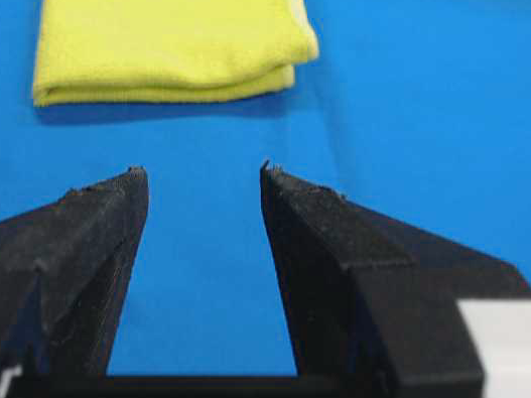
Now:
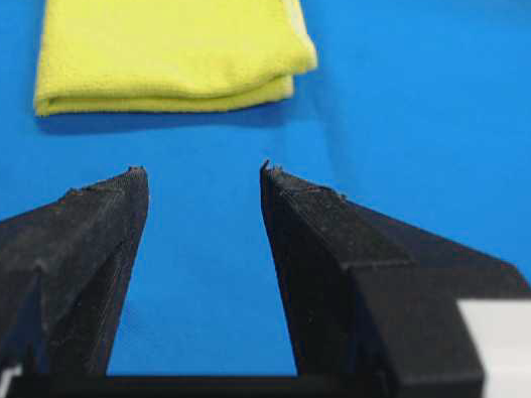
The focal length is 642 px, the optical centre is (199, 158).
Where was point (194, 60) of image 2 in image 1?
[194, 50]
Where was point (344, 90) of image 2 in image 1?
[345, 80]
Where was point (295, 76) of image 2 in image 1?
[296, 65]
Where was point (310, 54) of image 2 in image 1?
[312, 44]
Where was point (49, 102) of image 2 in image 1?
[48, 92]
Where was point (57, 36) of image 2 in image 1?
[56, 26]
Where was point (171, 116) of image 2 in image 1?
[171, 106]
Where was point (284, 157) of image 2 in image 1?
[285, 148]
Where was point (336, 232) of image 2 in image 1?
on the gripper
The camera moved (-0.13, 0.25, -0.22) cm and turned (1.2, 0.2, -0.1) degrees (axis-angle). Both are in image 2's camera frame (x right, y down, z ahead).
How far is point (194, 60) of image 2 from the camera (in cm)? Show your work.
Same point in image 1: (194, 50)
Lens distortion: small
Without the rotation = (194, 50) rotated by (-1.2, -0.2, 0.1) degrees = (192, 64)
Disparity in y = 64 - 60 = 4 px, too small to triangulate
Depth by eye ≈ 36.7 cm
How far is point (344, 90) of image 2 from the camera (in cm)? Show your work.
Same point in image 1: (345, 80)
Lens distortion: small
Without the rotation = (345, 80) rotated by (-1.2, -0.2, 0.1) degrees = (342, 94)
Disparity in y = 94 - 90 = 4 px, too small to triangulate
Depth by eye ≈ 37.8 cm
